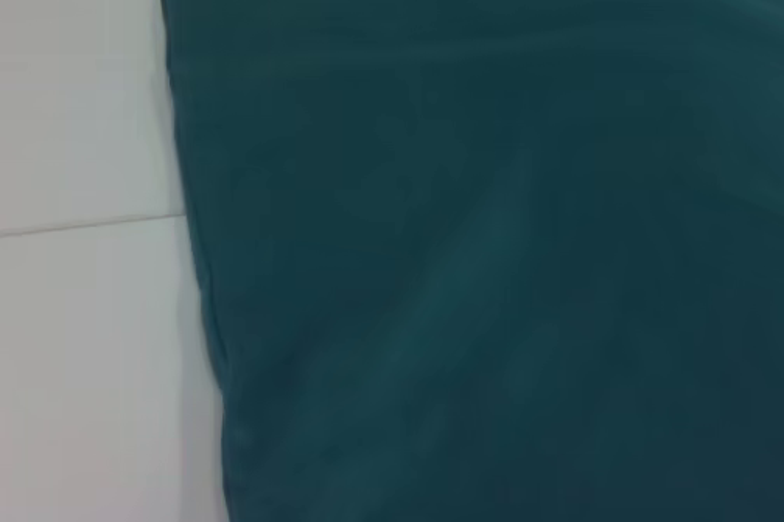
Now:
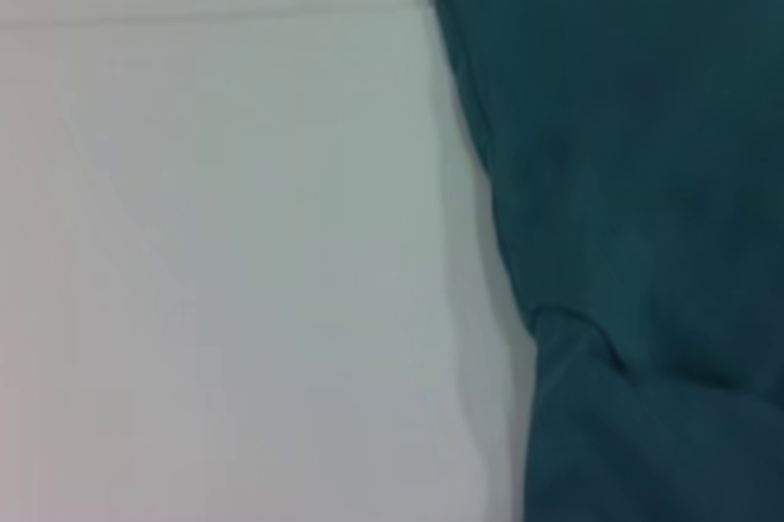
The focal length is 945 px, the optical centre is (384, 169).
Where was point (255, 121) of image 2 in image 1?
[11, 356]
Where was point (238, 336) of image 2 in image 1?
out of view
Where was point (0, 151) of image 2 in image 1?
out of view
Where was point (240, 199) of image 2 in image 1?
out of view
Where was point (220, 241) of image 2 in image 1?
out of view
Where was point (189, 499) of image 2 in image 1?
out of view
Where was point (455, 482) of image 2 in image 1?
out of view
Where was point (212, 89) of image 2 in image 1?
out of view
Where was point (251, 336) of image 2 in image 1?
out of view
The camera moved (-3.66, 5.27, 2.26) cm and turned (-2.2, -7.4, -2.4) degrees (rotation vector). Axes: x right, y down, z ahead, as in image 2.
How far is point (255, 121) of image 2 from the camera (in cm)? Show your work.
In image 1: (11, 356)
Lens distortion: small
Without the rotation = (11, 356) rotated by (2.2, 7.4, 2.4) degrees = (142, 299)
Disparity in y = 299 - 121 = 178 px
Pixels from centre = 299 - 169 = 130 px
Depth = (focal length · move down - pixels from centre · move ahead) / disparity = (945 · 5.27 - 130 · 2.26) / 178 = (4980.15 - 293.8) / 178 = 4686.35 / 178 = 26.3 cm
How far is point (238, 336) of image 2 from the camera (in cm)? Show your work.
In image 1: out of view, so can't triangulate
Depth by eye ≈ 22.5 cm
